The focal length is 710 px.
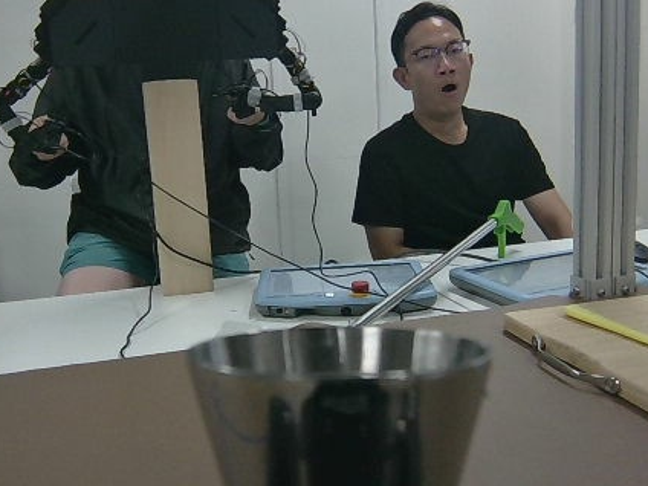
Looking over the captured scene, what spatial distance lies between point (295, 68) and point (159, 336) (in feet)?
1.93

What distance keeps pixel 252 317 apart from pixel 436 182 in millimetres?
802

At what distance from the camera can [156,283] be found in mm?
1573

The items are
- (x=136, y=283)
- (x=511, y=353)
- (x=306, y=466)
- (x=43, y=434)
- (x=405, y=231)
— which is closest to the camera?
(x=306, y=466)

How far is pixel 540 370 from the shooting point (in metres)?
0.64

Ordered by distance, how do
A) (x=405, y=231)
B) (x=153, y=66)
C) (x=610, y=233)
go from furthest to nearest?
(x=405, y=231) > (x=153, y=66) > (x=610, y=233)

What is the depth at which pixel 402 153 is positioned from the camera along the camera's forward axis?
1806 mm

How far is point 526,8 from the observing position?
2931 mm

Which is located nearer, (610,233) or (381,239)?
(610,233)

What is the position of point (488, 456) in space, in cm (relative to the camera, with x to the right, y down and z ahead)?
(11.1, 14.4, 49.5)

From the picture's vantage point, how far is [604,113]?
30.97 inches

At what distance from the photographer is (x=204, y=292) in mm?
1320

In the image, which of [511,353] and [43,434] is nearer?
[43,434]

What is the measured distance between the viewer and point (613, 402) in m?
0.57

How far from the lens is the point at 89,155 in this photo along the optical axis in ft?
5.38

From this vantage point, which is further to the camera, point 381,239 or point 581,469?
point 381,239

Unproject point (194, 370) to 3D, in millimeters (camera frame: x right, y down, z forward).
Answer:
(-44, 44, 243)

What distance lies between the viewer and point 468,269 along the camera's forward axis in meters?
1.29

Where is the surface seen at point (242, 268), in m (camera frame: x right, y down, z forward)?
(-0.194, 0.060, 1.673)

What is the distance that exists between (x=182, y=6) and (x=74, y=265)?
0.62 meters

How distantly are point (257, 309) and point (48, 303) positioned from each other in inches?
16.51

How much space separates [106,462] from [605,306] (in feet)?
1.71

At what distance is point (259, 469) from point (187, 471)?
0.934 feet
